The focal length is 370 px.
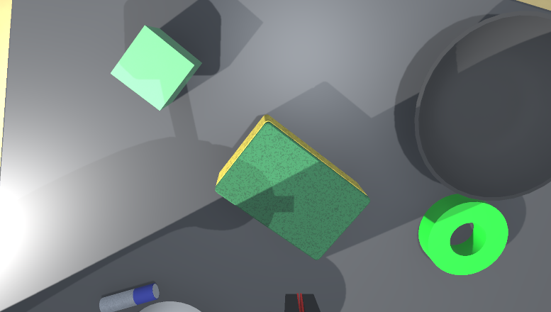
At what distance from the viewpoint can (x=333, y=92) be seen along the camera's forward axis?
301mm

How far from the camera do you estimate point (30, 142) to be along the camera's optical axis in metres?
0.298

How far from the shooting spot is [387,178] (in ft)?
1.064

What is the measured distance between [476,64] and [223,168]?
220mm

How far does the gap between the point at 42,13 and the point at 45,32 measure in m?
0.013

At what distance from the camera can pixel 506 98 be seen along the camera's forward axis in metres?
0.307

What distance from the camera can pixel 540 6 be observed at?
3.679 ft

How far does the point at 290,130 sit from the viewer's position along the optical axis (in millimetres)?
308

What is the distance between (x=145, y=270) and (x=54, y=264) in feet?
0.262

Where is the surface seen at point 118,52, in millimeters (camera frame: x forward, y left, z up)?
(282, 120, 80)

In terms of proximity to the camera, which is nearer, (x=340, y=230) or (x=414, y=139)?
(x=340, y=230)

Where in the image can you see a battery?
[129,298]

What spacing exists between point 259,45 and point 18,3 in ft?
0.585

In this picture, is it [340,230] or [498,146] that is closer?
[340,230]

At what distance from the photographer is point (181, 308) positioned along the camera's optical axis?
341 millimetres

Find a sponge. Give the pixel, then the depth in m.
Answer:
(291,188), 0.281 m

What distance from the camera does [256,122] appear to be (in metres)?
0.304

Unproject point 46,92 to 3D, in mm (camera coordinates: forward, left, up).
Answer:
(288, 179, 50)

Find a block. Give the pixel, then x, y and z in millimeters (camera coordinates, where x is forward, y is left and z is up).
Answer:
[156, 67], at (249, 80, 60)
